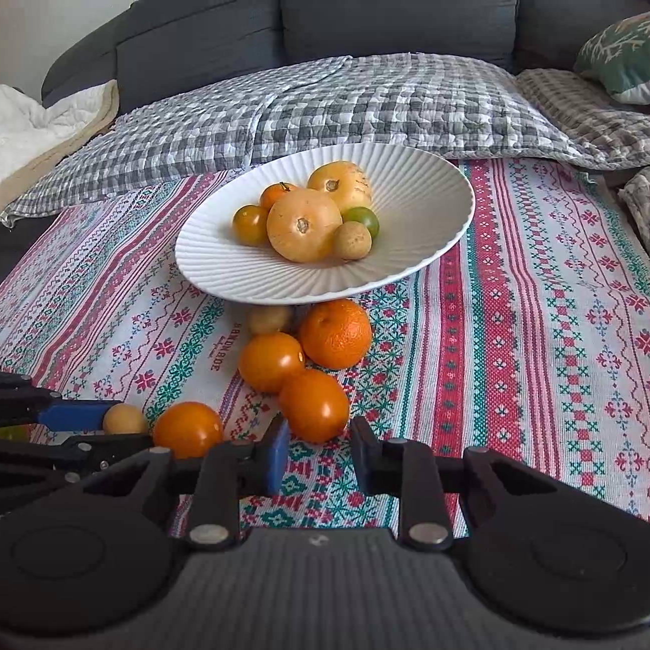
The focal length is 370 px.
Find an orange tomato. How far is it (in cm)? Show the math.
Position in the image: (271, 357)
Endpoints: (246, 382), (294, 338)
Span in pixels = sqrt((294 - 246)^2 + (382 - 338)^2) = 65 px
Actual span: about 3.4 cm
Distance from the camera = focal length * actual span / span in pixels = 370 * 3.4 / 65 = 19.4 cm
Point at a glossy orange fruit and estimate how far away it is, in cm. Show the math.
Position in the image: (335, 335)
Endpoints: (300, 343), (370, 326)
Span in pixels = sqrt((370 - 300)^2 + (343 - 326)^2) = 72 px
Actual span: about 3.7 cm
Distance from the camera = focal length * actual span / span in pixels = 370 * 3.7 / 72 = 19.0 cm
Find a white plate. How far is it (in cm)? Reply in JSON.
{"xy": [424, 201], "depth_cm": 24.6}
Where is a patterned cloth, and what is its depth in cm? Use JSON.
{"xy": [541, 344], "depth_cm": 17.8}
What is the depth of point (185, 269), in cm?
22.4
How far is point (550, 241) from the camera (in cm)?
23.2
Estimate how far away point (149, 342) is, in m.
0.249
